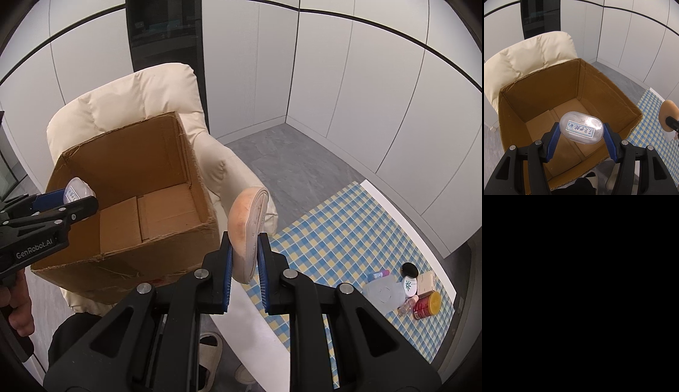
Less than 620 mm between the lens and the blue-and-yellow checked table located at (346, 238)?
yes

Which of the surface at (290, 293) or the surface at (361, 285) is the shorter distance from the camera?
the surface at (290, 293)

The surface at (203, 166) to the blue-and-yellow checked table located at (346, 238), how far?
384 mm

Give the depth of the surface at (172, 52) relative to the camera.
675 mm

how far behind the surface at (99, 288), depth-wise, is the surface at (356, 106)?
752 mm

